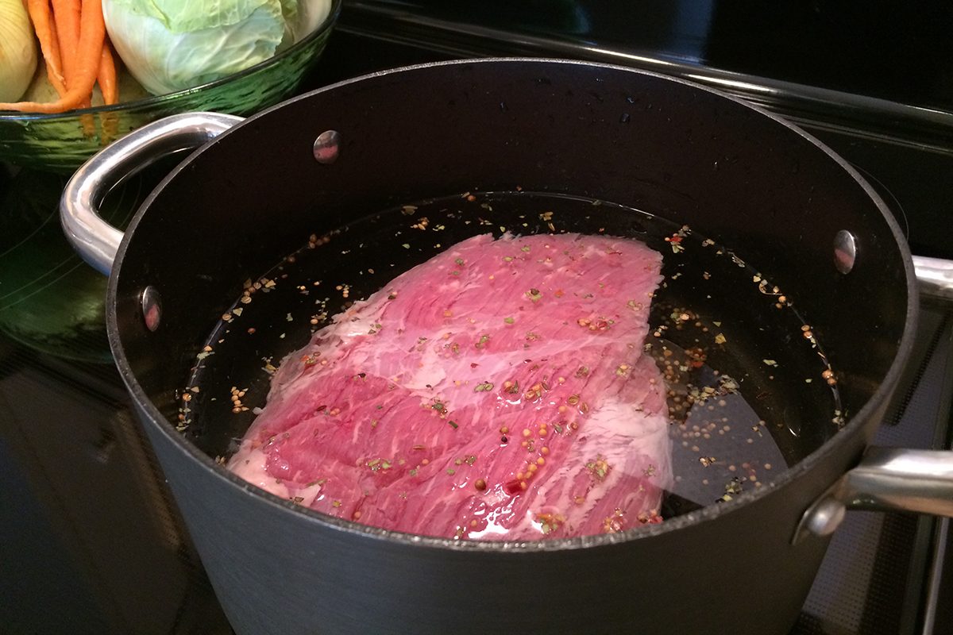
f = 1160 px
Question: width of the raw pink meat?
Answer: About 11.8 centimetres.

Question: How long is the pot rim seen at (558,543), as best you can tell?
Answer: About 22.9 centimetres.

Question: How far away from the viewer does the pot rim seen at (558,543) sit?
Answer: About 31.4 centimetres.

